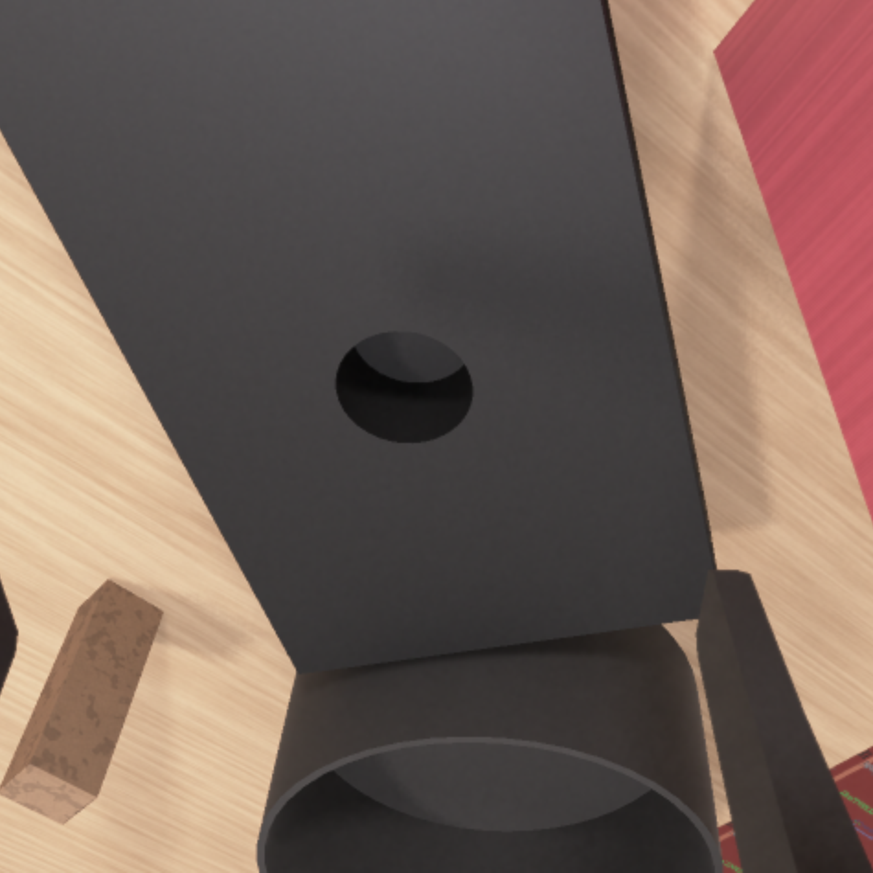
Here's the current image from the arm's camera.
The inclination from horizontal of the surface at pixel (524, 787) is 0°.
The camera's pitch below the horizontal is 51°.
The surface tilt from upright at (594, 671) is 0°.
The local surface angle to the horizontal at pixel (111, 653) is 90°.
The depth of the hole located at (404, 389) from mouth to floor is 19 mm.
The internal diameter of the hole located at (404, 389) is 24 mm.
